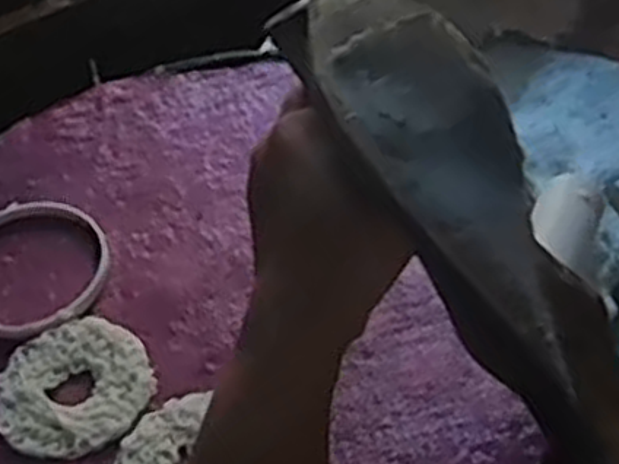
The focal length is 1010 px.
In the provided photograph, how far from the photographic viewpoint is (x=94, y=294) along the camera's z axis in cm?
59.1

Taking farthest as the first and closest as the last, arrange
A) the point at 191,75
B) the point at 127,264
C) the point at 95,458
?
the point at 191,75, the point at 127,264, the point at 95,458

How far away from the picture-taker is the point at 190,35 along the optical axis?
1022 mm

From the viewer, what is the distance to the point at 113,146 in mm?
650

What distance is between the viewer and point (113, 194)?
0.632m

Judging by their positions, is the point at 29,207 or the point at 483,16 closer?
the point at 483,16

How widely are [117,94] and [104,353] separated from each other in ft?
0.623

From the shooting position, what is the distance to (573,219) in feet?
1.530

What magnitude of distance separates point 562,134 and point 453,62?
1.424 ft

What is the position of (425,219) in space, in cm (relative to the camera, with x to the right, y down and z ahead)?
(3.5, -0.4, 30.3)

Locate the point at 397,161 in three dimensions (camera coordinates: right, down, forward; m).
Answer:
(0.028, -0.022, 0.316)

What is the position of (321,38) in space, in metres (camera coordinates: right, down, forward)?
(0.004, -0.067, 0.348)

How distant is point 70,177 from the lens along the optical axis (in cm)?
64.0

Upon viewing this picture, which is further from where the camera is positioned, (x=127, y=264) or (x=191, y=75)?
(x=191, y=75)

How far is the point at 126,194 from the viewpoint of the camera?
631mm

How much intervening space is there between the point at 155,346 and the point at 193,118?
0.163m

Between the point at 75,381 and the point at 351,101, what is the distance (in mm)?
300

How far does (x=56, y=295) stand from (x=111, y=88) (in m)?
0.155

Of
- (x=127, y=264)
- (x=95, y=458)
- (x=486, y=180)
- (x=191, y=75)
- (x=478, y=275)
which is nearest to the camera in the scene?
(x=478, y=275)

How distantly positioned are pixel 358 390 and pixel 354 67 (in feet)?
0.799

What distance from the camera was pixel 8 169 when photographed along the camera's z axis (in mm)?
647

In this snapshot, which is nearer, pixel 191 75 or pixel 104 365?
pixel 104 365

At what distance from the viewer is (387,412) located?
52.4 centimetres
